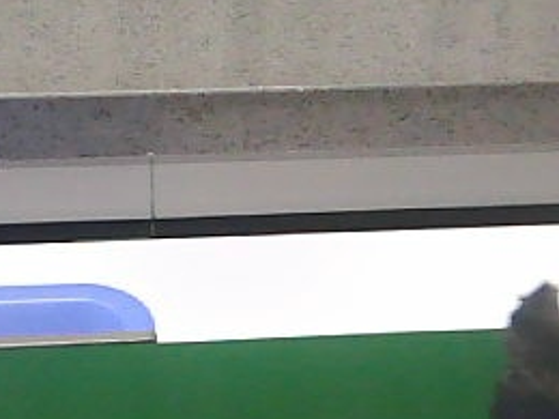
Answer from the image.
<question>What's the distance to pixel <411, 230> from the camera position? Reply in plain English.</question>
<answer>62.3cm from the camera.</answer>
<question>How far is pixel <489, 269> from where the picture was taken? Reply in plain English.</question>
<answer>The depth is 59.1cm.</answer>
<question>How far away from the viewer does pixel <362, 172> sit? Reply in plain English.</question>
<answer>It's 60.1cm away.</answer>
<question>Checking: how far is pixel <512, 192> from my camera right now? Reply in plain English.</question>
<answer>Estimated at 62.0cm.</answer>
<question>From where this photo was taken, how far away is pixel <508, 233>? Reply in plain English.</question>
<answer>About 62.1cm.</answer>
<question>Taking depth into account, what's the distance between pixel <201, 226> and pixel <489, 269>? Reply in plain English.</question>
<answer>They're about 16.5cm apart.</answer>
